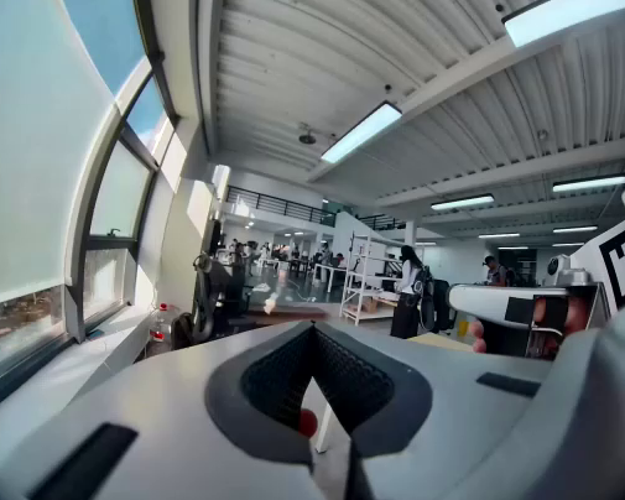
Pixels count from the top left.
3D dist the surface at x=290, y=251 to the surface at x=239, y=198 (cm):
194
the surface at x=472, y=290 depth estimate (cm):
13
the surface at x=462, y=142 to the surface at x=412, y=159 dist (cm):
74
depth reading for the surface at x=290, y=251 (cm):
498
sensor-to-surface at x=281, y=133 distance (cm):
224
